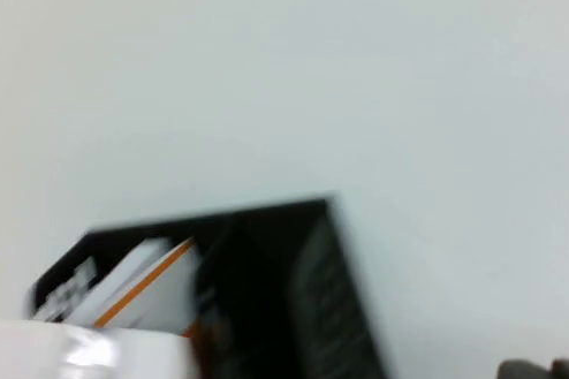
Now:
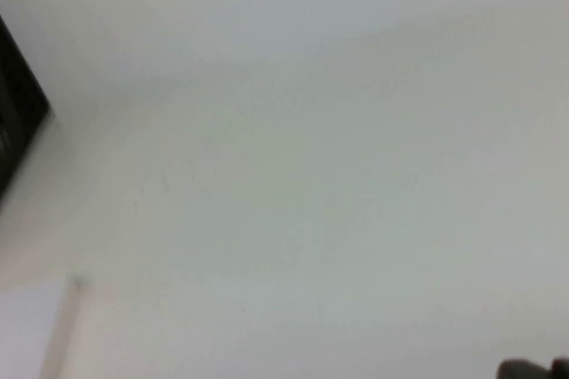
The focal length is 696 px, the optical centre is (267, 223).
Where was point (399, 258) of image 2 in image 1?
out of view
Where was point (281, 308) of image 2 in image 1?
out of view
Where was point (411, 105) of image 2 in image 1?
out of view
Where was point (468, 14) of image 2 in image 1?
out of view
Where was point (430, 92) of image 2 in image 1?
out of view
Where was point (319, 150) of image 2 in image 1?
out of view
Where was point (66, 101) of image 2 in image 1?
out of view
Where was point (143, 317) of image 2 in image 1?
out of view
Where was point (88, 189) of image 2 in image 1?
out of view
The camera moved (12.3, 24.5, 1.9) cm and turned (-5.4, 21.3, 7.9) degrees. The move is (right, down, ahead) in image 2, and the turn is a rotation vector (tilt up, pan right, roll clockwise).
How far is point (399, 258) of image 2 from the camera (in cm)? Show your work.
In image 1: out of view, so can't triangulate
Depth by eye ≈ 36.6 cm
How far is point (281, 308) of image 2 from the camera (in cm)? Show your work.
In image 1: out of view, so can't triangulate
Depth by eye ≈ 36.1 cm
